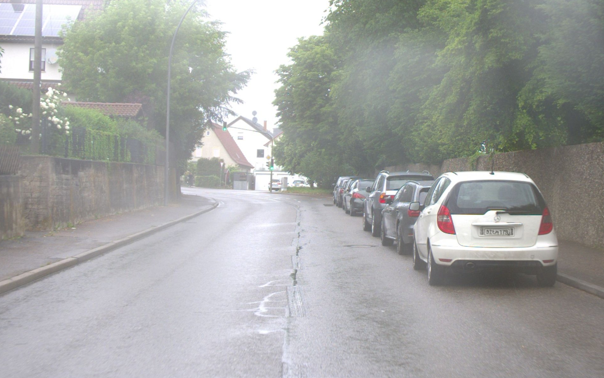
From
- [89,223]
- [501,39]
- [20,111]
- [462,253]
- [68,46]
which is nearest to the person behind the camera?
[462,253]

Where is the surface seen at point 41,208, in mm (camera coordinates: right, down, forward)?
(-6184, 465, 25677)

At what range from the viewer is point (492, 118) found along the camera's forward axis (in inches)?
1008

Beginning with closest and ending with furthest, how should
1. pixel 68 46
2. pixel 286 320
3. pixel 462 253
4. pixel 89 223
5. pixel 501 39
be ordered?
pixel 286 320, pixel 462 253, pixel 501 39, pixel 89 223, pixel 68 46

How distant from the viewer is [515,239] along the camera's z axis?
1454cm

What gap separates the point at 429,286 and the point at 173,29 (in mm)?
37153

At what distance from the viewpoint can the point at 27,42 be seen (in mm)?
56560

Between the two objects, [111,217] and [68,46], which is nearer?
[111,217]

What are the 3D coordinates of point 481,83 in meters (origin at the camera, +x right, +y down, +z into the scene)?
(4.42, -2.58, 26.68)

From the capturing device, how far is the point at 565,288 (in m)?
15.0

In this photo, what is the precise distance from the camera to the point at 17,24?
5717 cm

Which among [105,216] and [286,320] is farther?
[105,216]

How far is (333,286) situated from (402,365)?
6165 mm

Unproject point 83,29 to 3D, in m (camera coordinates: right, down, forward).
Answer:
(-10.70, -7.74, 53.04)

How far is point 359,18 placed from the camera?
59.7m

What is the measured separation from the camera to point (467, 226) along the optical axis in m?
14.6

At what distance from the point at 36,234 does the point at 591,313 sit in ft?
46.5

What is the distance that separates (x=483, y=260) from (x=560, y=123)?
1644 centimetres

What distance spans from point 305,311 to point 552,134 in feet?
64.0

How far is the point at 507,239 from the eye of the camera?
1453 cm

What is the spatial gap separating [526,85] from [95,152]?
41.2 ft

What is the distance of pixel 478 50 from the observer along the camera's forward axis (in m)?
25.6

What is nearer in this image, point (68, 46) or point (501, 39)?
point (501, 39)
